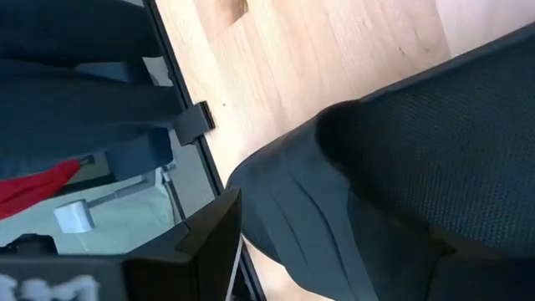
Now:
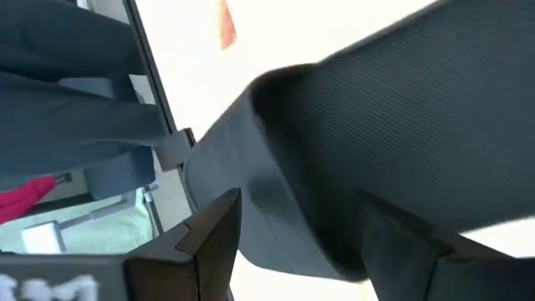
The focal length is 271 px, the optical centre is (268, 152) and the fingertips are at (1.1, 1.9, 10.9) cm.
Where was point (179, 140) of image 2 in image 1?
[195, 114]
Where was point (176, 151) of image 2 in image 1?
[193, 125]
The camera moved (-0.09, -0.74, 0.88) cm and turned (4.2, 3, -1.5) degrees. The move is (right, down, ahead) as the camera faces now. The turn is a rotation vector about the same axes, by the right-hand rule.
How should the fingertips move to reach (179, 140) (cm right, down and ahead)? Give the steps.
Same point in image 1: (195, 114)
Lens distortion: small
With the camera's turn undone = (195, 114) rotated by (-4.2, -3, 1.5) degrees = (181, 132)
Parallax in y = 132 - 140 = -8 px, too small to triangulate
Depth by eye ≈ 23.8 cm
Right of the camera = (x - centre x) × depth / focal length = (179 - 268) × 23.8 / 271 = -7.8 cm
Down from the camera = (y - centre y) × depth / focal length = (140 - 152) × 23.8 / 271 = -1.1 cm
From the fingertips = (right, down, depth) - fingertips = (-7.8, -1.1, 23.8) - (1.1, 1.9, 10.9) = (-8.9, -3.0, 12.9) cm
Is that point where the fingertips would close? no
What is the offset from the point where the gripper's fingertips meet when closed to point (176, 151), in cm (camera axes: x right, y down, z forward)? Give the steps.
Same point in image 1: (193, 125)
Lens distortion: small
With the camera's turn undone = (193, 125) rotated by (-4.2, -3, 1.5) degrees = (178, 143)
Parallax in y = 143 - 151 = -8 px, too small to triangulate
Depth by eye ≈ 24.8 cm
Right of the camera = (x - centre x) × depth / focal length = (176 - 268) × 24.8 / 271 = -8.4 cm
Down from the camera = (y - centre y) × depth / focal length = (151 - 152) × 24.8 / 271 = -0.1 cm
From the fingertips = (right, down, depth) - fingertips = (-8.4, -0.1, 24.8) - (1.1, 1.9, 10.9) = (-9.5, -2.0, 13.9) cm
Is that point where the fingertips would close? no
